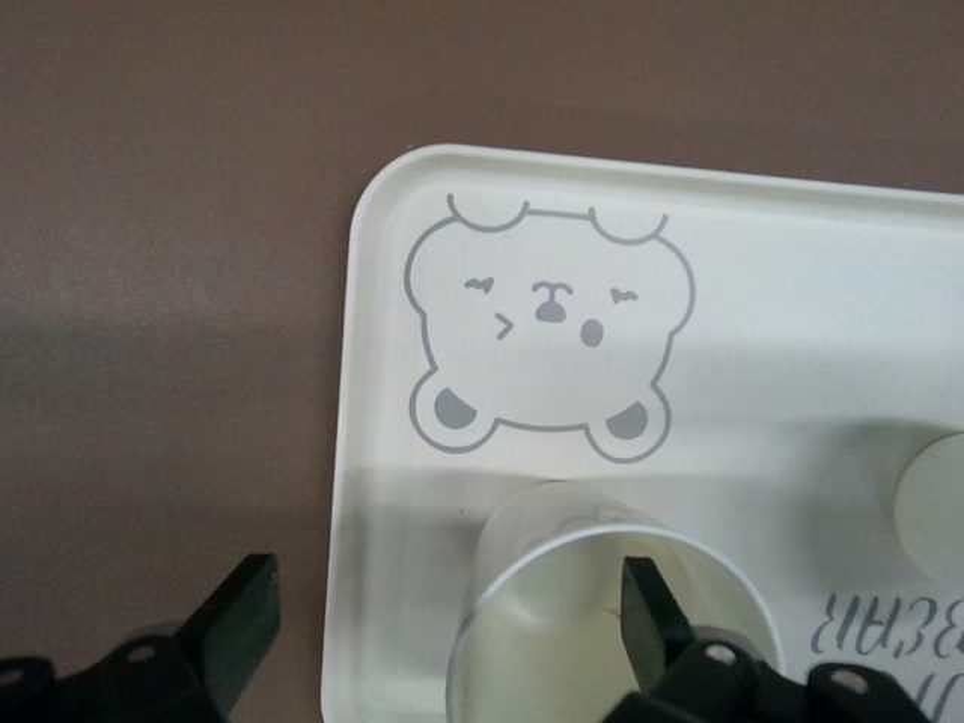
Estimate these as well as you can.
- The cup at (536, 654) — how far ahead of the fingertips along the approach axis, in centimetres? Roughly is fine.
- Roughly 4 cm ahead of the tips.
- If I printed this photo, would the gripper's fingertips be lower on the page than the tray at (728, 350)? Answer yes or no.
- Yes.
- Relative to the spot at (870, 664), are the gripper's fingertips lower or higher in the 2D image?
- The gripper's fingertips are higher in the 2D image.
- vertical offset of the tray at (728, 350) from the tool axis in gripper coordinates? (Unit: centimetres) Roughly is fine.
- Move the gripper 6 cm up.
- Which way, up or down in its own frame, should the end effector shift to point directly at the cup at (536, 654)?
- It's down in the gripper's frame.
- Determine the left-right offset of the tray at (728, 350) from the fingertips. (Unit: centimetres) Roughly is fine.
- From here, 10 cm right.
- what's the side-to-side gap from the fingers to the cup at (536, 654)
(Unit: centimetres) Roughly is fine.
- Looks like 3 cm right.
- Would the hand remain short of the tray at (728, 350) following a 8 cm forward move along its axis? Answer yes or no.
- no
